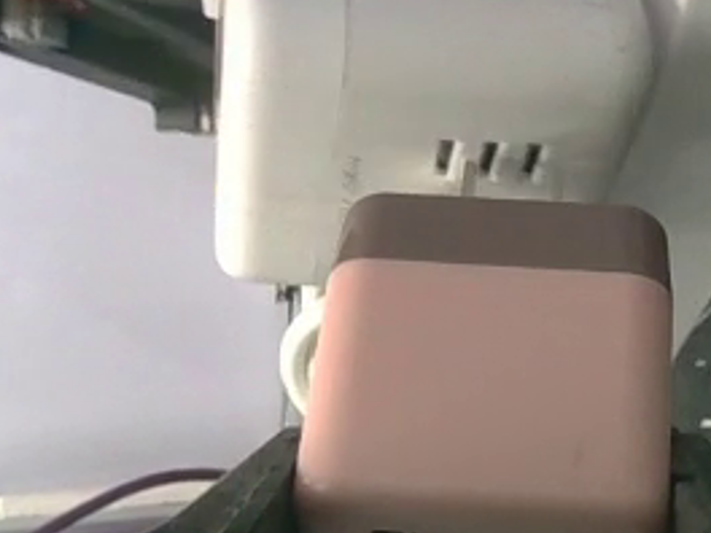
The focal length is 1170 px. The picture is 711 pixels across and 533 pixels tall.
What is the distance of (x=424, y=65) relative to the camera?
5.94 inches

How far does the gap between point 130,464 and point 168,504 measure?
0.141 ft

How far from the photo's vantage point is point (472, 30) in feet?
0.50

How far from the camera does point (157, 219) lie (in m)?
0.79

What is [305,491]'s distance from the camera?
123mm

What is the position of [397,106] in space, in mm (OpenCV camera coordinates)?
(6, -21, 153)

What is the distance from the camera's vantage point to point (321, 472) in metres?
0.12

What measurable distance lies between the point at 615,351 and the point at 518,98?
4.2cm

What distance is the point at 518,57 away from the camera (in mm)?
152

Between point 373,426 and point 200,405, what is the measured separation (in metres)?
0.80

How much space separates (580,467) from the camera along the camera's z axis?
0.12 m

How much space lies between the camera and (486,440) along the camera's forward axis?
12.2cm

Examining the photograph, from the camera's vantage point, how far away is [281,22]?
0.15 m

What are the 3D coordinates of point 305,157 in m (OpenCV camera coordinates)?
(-0.006, -0.014, 0.158)

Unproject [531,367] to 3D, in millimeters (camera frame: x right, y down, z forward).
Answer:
(20, 11, 127)
